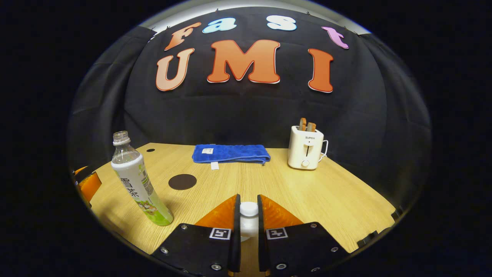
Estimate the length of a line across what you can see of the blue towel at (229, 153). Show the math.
Real size ≈ 34.4 cm
Edge pixels: (193, 153), (268, 154)
Size in pixels = √((268 − 193)² + (154 − 153)²) = 75 px
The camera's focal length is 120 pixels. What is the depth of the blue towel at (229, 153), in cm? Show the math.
Depth = focal length × real size ÷ size in pixels = 120 × 34.4 ÷ 75 = 55.0 cm
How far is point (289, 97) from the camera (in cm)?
57.7
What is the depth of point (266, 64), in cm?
51.0
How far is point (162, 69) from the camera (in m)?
0.516
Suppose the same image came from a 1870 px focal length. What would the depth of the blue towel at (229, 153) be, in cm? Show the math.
Depth = focal length × real size ÷ size in pixels = 1870 × 34.4 ÷ 75 = 857.7 cm
